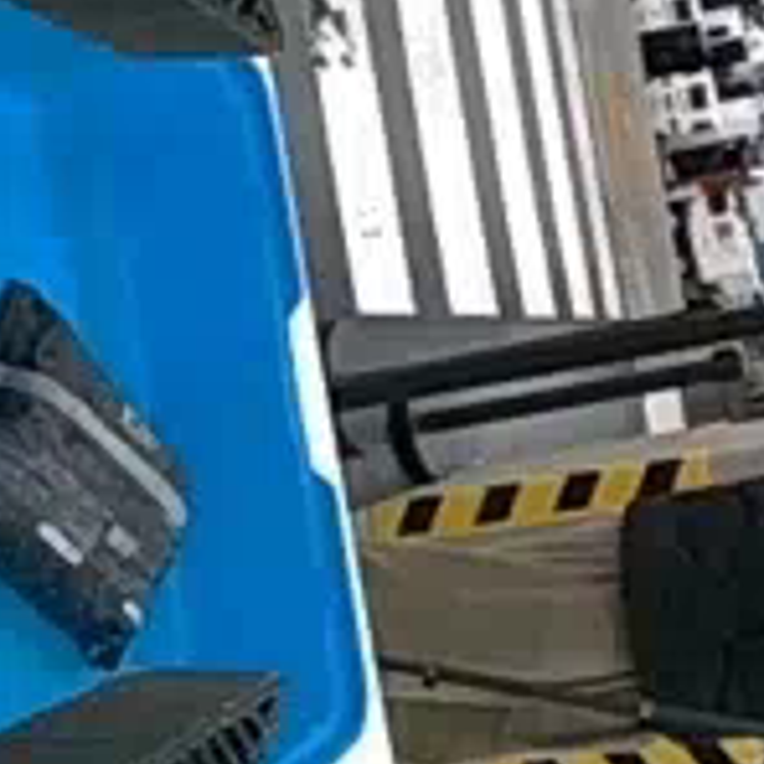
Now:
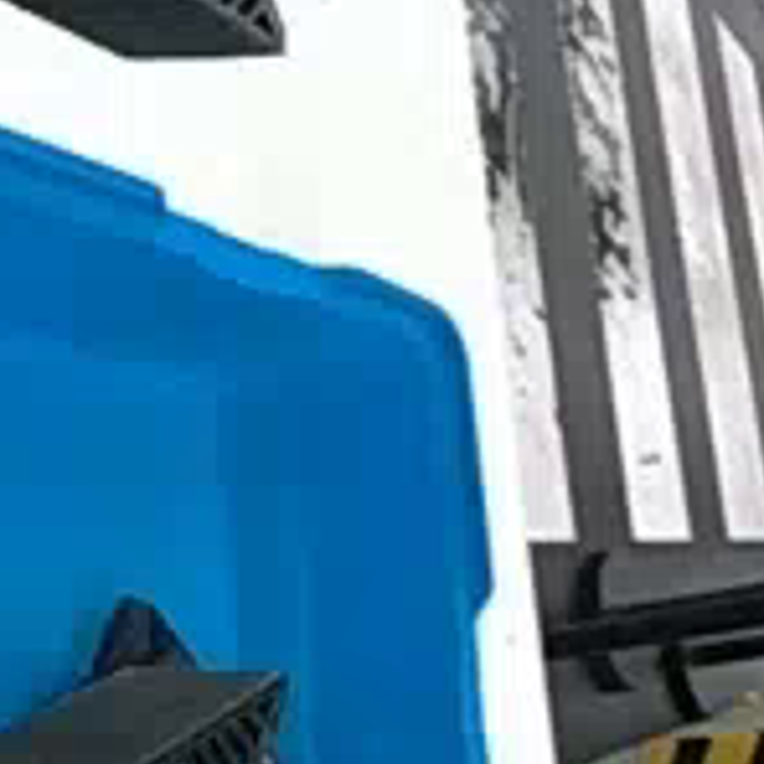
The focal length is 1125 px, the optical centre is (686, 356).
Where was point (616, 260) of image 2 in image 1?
[332, 25]
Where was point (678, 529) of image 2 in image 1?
[402, 302]
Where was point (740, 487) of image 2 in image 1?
[461, 263]
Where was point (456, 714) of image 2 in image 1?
[279, 396]
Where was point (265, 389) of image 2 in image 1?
[83, 117]
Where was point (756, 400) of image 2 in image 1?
[477, 177]
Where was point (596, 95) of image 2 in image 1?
out of view
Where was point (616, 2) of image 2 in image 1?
out of view
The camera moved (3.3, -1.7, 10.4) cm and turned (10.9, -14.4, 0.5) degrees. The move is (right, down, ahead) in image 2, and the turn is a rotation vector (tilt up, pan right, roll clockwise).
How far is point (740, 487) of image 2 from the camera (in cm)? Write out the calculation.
In image 1: (461, 263)
Lens distortion: small
Corrected for the turn = (461, 263) rotated by (-10.9, 14.4, -0.5) degrees = (748, 479)
Parallax in x = 748 − 740 = 8 px, too small to triangulate
Depth ≈ 361.2 cm
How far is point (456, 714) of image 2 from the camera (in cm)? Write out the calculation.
In image 1: (279, 396)
Lens distortion: small
Corrected for the turn = (279, 396) rotated by (-10.9, 14.4, -0.5) degrees = (574, 609)
Parallax in x = 574 − 456 = 118 px
Pixels from centre = 574 − 686 = -112 px
Depth = (focal length × move right − pixels from centre × move ahead) ÷ parallax = (1125 × 3.3 − (-112) × 10.4) ÷ 118 = (3712.5 − (-1164.8)) ÷ 118 = 4877.3 ÷ 118 = 41.3 cm
